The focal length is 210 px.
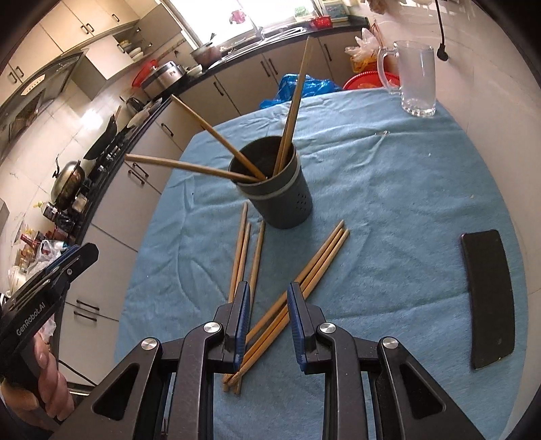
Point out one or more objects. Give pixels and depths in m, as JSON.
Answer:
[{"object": "blue cloth", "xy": [389, 210], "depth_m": 0.233}, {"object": "loose chopsticks", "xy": [308, 270], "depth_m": 0.238}, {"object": "dark holder", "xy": [277, 190], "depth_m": 0.215}]

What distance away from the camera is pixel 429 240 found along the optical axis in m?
0.192

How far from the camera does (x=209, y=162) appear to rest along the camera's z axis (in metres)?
0.457

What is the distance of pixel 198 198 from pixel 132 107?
166.5 cm

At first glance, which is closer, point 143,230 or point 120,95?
point 143,230

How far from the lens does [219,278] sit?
0.289m

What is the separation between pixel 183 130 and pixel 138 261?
1.292 metres

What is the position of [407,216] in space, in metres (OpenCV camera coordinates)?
(0.178, -0.023, 0.219)

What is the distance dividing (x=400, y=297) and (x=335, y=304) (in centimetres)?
7.4

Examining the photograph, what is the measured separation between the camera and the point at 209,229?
0.346 m

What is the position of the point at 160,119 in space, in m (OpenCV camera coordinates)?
(-0.713, -0.770, 1.109)

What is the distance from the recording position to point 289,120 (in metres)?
0.195

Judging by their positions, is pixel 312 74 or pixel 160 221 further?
pixel 312 74

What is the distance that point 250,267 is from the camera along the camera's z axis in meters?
0.278

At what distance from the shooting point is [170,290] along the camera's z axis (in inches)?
12.42

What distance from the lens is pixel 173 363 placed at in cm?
6.4

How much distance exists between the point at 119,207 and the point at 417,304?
117.6 cm

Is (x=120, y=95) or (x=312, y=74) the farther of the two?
(x=120, y=95)
